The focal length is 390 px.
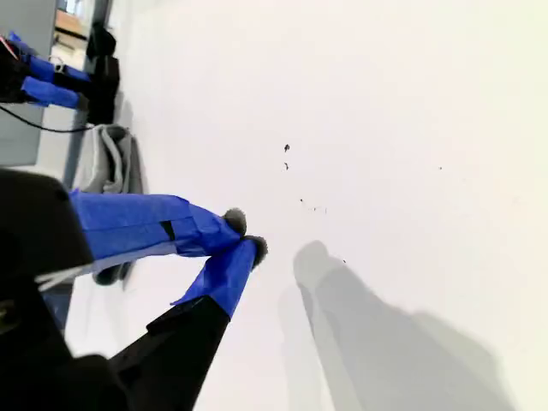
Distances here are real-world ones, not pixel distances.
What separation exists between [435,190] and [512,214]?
21 mm

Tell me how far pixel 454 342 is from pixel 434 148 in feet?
0.173

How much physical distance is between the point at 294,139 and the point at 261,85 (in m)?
0.044

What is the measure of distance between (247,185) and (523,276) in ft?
0.412

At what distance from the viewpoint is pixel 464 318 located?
9.9 centimetres

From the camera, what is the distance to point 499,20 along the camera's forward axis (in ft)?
0.328

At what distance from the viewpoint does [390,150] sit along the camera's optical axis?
0.123m

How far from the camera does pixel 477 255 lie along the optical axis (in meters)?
0.098

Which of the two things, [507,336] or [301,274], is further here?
[301,274]

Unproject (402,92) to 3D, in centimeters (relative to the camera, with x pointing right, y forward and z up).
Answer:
(3.9, 12.2, 3.5)

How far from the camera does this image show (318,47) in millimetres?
157

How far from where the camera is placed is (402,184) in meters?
0.118

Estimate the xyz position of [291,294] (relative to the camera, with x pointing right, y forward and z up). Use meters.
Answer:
(0.006, 0.153, -0.036)

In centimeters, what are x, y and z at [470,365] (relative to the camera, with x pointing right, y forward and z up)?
(4.8, 9.7, -4.0)

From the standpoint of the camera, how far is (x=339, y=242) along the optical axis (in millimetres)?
136

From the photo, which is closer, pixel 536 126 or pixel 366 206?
pixel 536 126

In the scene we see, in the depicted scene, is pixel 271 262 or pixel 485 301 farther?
pixel 271 262

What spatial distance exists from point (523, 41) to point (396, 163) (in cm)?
4.4

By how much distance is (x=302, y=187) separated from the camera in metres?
0.155

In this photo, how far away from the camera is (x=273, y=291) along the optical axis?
162 millimetres
